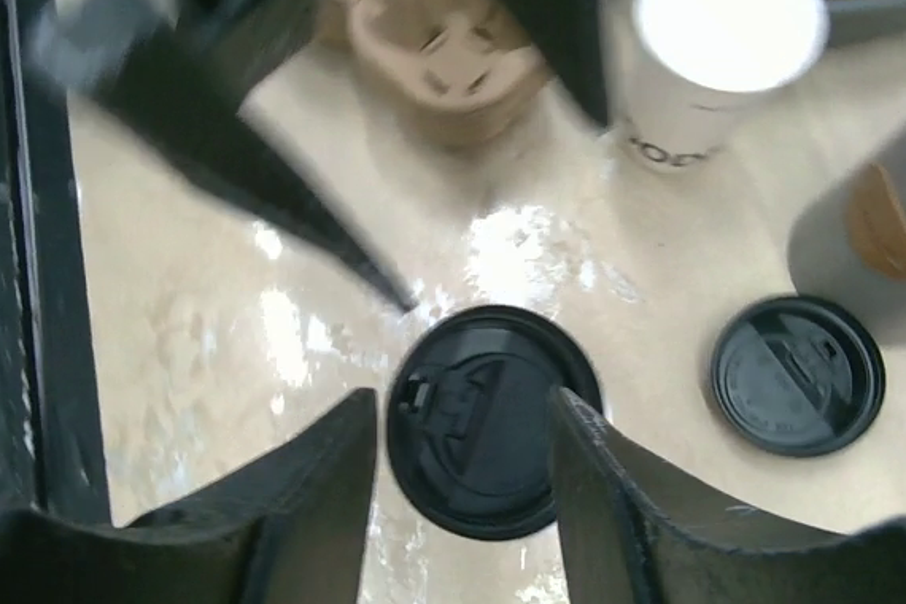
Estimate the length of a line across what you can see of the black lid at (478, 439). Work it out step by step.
True size ≈ 9.2 cm
Edge pixels: (441, 527), (533, 314)
Apparent size = √((533 − 441)² + (527 − 314)²) = 232 px
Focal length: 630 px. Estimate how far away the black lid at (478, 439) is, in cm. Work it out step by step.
Distance = focal length × true size ÷ apparent size = 630 × 9.2 ÷ 232 = 25.0 cm
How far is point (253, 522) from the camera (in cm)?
7.0
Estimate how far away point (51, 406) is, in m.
0.379
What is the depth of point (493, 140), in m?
0.413
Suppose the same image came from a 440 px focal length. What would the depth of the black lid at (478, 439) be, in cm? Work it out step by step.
Distance = focal length × true size ÷ apparent size = 440 × 9.2 ÷ 232 = 17.4 cm
